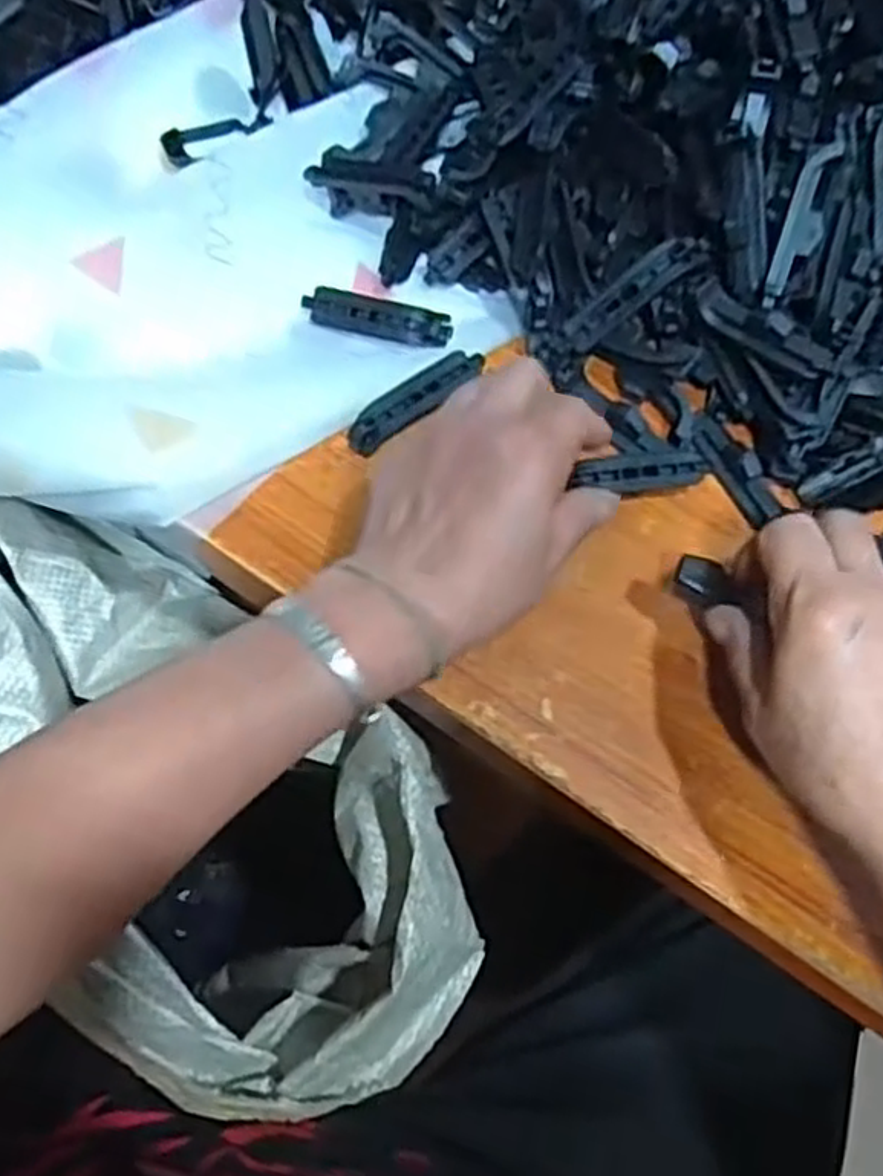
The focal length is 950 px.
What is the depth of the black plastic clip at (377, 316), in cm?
47.2
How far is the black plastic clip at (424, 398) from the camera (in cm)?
45.6
